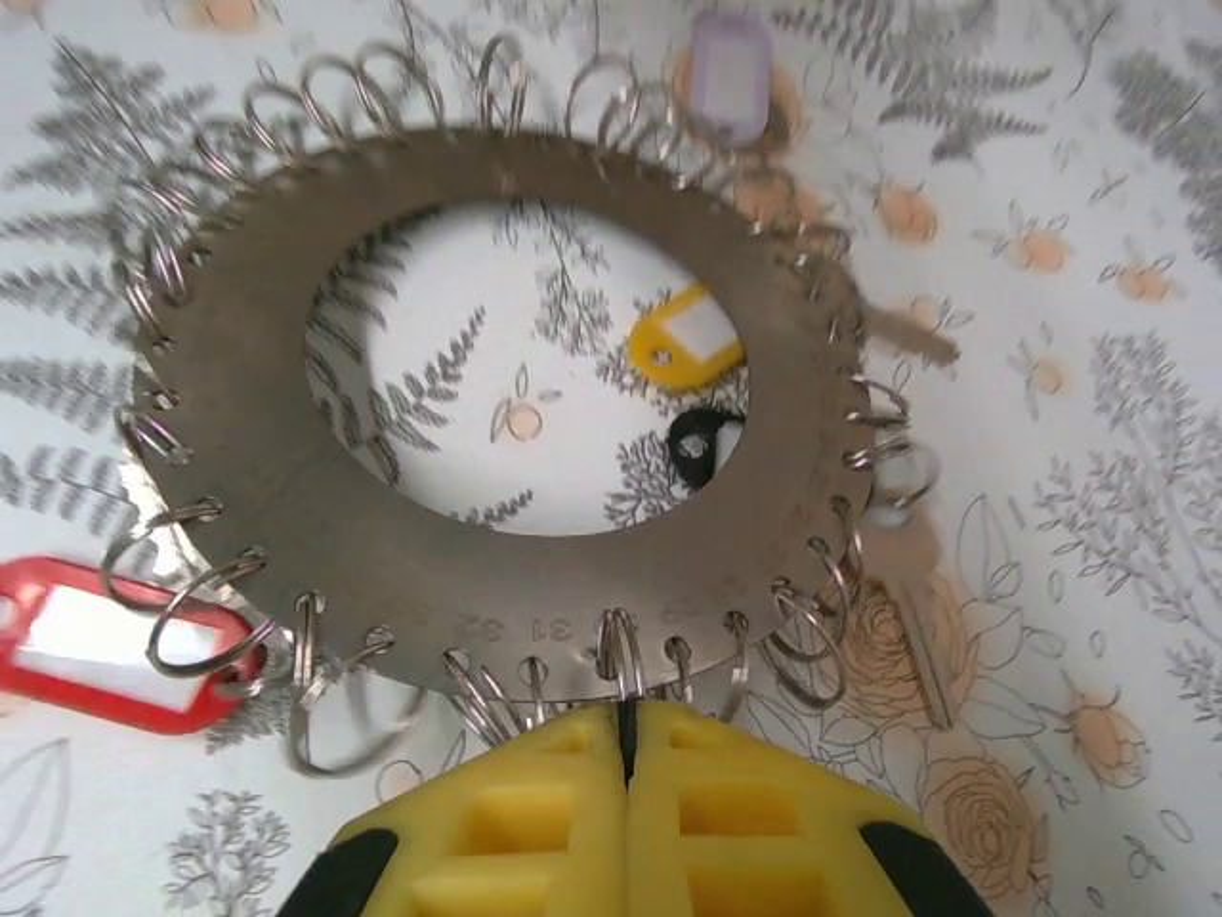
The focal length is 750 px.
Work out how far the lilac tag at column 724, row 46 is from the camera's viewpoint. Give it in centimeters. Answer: Around 21cm.
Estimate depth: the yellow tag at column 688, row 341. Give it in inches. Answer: 7in.
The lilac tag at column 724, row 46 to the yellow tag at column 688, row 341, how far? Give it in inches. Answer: The distance is about 4in.
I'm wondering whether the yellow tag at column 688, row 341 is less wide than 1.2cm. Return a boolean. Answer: False
